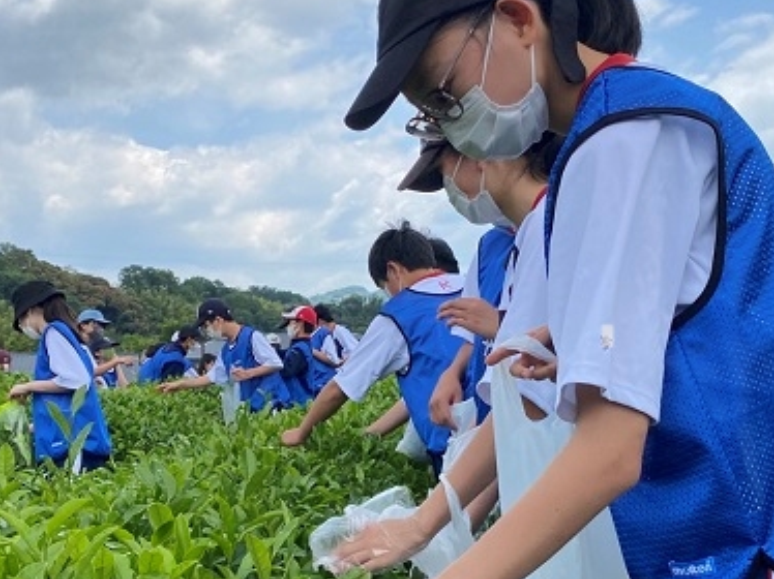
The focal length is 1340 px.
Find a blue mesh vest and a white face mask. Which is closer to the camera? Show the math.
Blue mesh vest: at (743, 393), depth ~ 118.5 cm
White face mask: at (497, 120), depth ~ 137.2 cm
Comparison: 118.5 < 137.2
Closer: blue mesh vest
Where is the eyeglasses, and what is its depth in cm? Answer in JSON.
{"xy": [443, 98], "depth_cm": 136.3}
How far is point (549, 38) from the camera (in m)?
1.33
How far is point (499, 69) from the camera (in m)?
1.33
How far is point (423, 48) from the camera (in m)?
1.28
